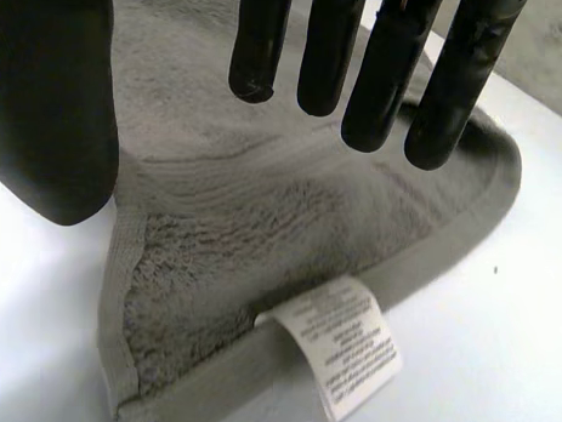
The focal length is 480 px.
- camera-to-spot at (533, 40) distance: 563 mm
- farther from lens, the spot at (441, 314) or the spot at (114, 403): the spot at (441, 314)
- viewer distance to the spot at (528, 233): 302 mm
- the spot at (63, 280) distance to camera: 148 mm
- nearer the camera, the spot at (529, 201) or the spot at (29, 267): the spot at (29, 267)
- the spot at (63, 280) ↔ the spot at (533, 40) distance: 598 mm
